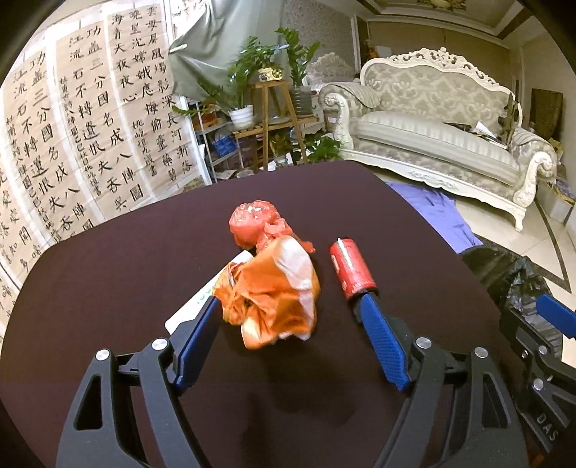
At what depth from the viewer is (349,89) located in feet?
4.29

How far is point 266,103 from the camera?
109.1 centimetres

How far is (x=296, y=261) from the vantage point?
0.11 metres

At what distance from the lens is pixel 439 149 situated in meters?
1.10

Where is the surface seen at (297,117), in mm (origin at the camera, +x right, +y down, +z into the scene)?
(45, -803, 1254)

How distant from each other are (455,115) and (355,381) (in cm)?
212.5

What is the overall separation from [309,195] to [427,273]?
170 millimetres

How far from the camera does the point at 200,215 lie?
10.65 inches

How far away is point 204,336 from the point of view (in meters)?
0.09

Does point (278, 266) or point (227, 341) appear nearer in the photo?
point (278, 266)

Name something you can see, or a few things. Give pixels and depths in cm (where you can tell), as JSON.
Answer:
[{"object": "orange bag", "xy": [274, 295], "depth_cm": 11.2}, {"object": "white card", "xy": [196, 306]}, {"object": "red bag", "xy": [254, 225], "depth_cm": 17.7}, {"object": "red bottle", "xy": [353, 268], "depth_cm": 15.5}, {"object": "desk", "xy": [108, 259], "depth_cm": 22.5}]

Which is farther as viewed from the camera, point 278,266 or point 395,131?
point 395,131

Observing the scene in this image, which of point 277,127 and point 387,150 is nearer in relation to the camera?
point 277,127

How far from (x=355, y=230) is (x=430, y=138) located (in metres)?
1.39

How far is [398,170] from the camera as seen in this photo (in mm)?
1407

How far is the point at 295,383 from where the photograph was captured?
117 mm

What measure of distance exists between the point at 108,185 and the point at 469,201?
2.23m

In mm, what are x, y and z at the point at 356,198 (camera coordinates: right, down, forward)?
(81, -55, 261)
